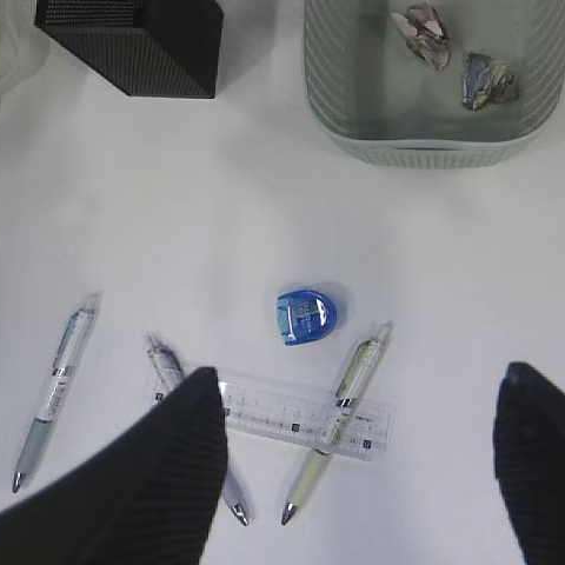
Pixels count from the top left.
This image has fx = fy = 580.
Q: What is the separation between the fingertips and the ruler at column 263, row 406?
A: 305 millimeters.
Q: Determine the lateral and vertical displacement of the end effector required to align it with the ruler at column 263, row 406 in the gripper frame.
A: 62 millimeters left, 189 millimeters down.
